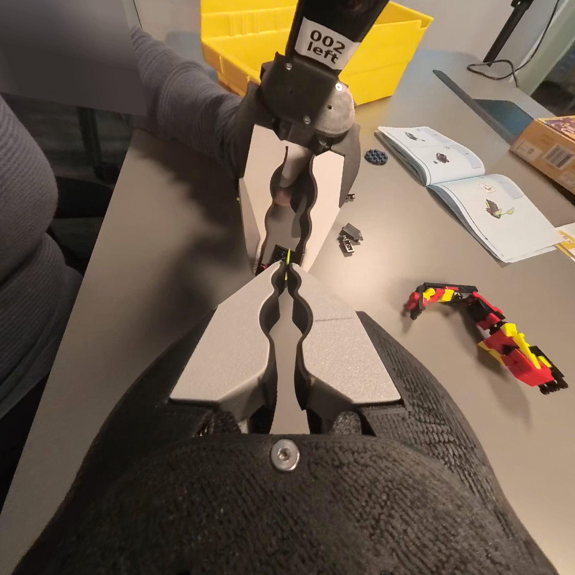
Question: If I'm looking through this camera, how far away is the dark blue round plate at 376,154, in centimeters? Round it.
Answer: 34 centimeters.

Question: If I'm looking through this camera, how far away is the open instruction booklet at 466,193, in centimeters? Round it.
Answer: 30 centimeters.

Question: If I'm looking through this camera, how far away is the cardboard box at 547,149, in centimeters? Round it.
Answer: 34 centimeters.

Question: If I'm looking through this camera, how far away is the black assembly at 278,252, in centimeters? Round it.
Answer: 17 centimeters.

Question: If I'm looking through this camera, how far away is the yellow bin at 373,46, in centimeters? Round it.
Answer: 34 centimeters.

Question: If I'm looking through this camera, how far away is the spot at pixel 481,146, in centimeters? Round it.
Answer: 39 centimeters.

